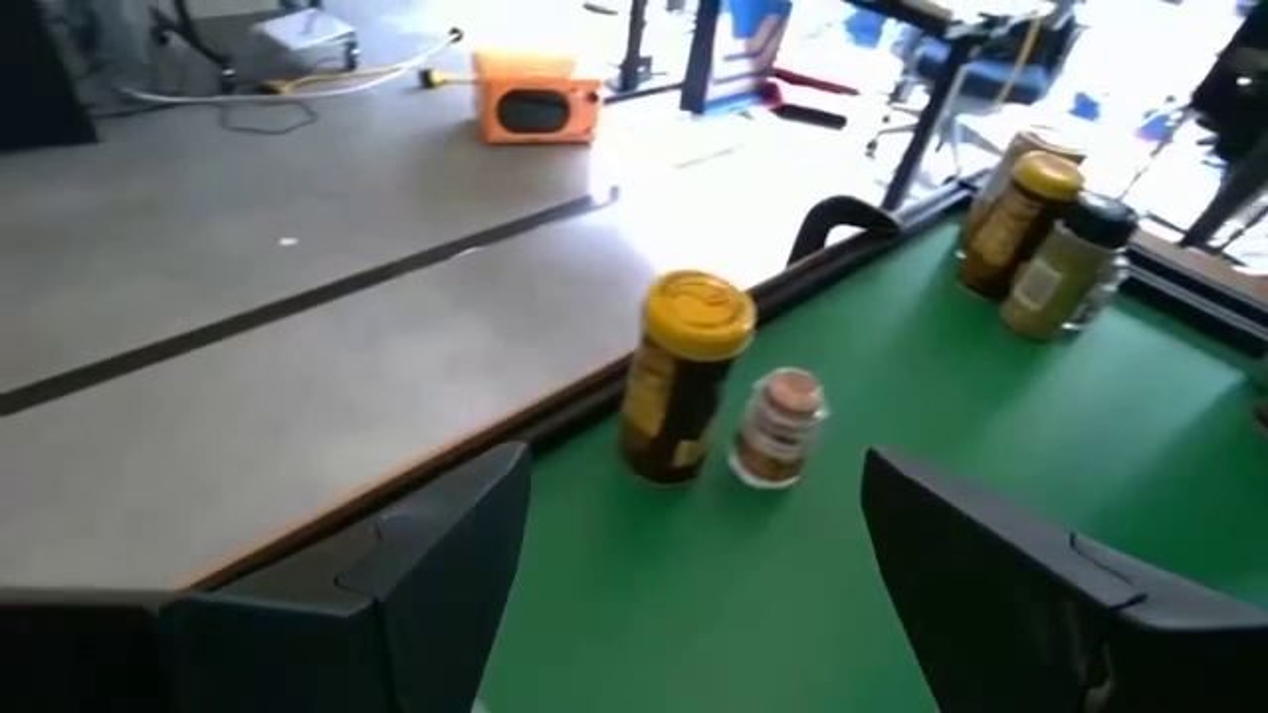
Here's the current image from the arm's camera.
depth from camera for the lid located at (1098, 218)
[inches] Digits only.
16.9
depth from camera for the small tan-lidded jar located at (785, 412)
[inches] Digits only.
12.4
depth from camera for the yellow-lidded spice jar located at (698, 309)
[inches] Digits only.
10.8
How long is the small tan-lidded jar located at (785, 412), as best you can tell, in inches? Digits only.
2.6
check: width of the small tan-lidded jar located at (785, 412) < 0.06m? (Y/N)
Y.
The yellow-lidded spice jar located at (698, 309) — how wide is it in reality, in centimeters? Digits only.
4.2
